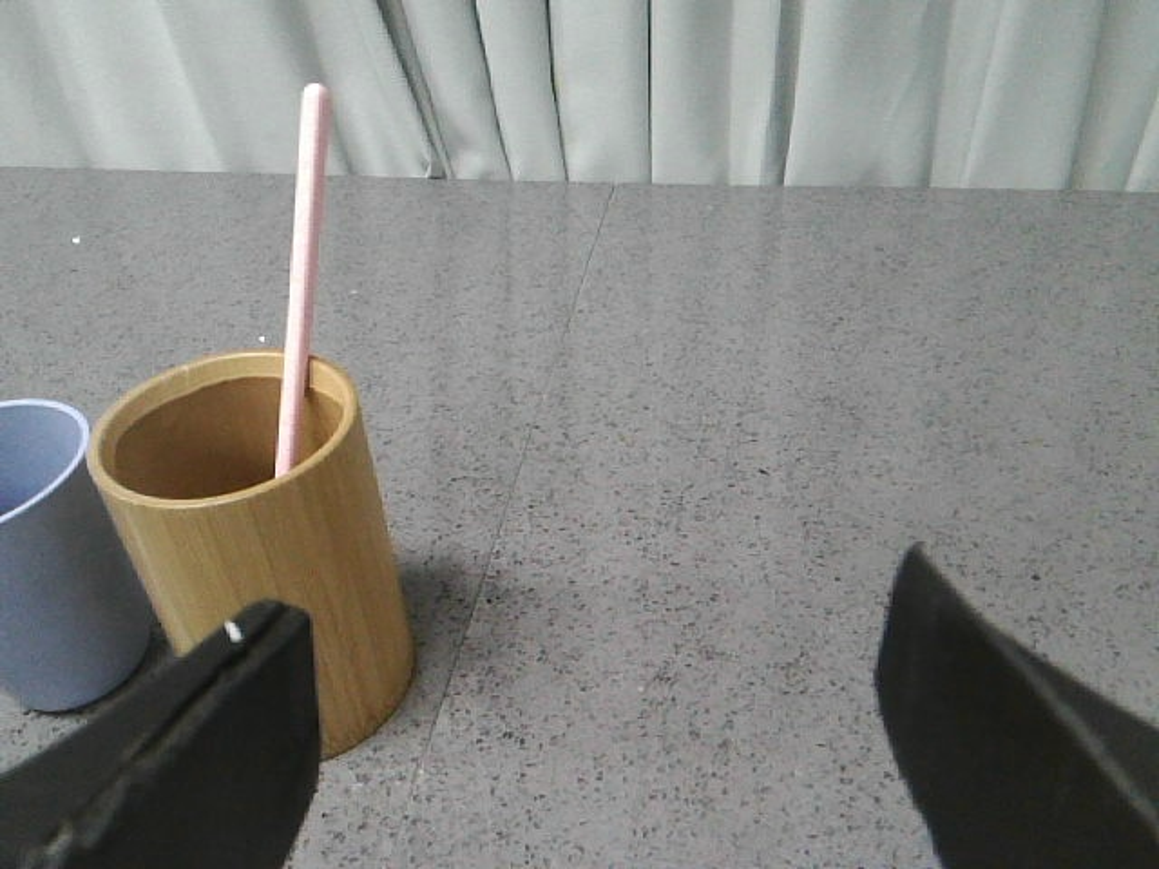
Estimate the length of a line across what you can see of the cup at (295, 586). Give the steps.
Real size ~ 14.9 cm
Endpoints: (191, 362), (365, 736)
Size in the image = sqrt((365 - 191)**2 + (736 - 362)**2) = 412 px
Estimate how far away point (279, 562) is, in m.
0.270
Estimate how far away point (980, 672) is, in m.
0.089
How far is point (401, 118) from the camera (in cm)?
74.3
